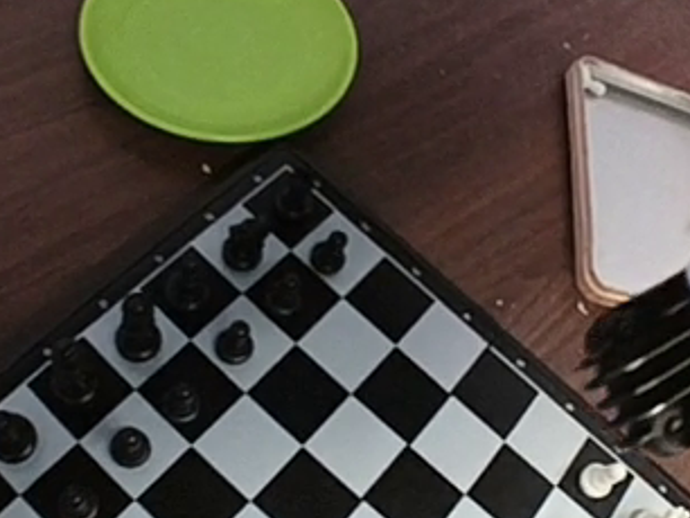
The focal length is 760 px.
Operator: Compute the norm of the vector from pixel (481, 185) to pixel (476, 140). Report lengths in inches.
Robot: I get 1.2 inches.
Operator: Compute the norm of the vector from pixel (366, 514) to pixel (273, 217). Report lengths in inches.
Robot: I get 5.5 inches.
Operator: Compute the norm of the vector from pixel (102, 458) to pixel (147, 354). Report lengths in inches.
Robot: I get 1.8 inches.
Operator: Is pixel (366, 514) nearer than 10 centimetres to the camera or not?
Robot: no
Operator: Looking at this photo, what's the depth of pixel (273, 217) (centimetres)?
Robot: I'd estimate 34.6 centimetres.
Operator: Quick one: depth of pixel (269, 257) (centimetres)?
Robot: Somewhere near 33.6 centimetres.
